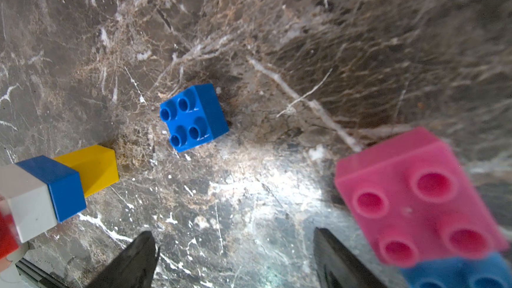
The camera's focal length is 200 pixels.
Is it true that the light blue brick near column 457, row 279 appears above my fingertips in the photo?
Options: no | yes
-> no
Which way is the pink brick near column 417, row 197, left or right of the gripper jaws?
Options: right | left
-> right
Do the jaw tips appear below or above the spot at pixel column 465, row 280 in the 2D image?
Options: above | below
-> above
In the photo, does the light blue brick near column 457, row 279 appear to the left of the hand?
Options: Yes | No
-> No
